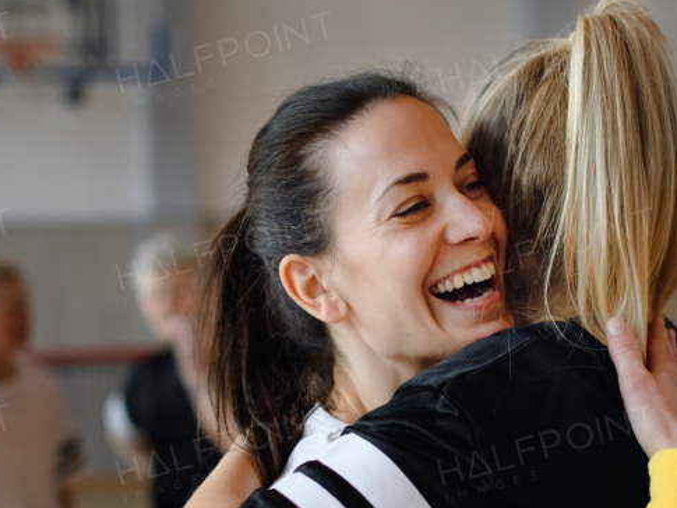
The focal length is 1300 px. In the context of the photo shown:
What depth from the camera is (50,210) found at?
33.9 feet

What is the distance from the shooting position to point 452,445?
0.95 metres

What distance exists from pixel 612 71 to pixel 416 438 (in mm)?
338

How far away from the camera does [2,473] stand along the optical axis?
137 inches

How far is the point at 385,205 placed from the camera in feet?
3.64

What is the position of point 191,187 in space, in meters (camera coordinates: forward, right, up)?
(10.48, -1.15, 0.51)

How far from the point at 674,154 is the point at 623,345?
0.54 ft

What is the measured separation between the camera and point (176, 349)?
3510 mm

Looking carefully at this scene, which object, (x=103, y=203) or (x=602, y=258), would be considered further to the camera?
(x=103, y=203)

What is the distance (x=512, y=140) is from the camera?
3.85 feet

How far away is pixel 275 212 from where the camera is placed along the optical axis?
119 cm

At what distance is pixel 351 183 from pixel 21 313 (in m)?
2.70

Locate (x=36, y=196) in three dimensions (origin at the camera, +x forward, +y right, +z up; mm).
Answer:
(10306, -2316, 430)

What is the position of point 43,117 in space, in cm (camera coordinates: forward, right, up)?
(1037, -226, 103)

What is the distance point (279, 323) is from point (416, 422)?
1.13ft

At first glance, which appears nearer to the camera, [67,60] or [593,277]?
[593,277]

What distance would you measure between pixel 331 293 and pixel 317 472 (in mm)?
262

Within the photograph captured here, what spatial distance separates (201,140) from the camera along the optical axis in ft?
34.6

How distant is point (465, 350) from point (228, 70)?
9661 millimetres

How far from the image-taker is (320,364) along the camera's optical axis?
1.26m

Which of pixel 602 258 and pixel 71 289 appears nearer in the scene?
pixel 602 258
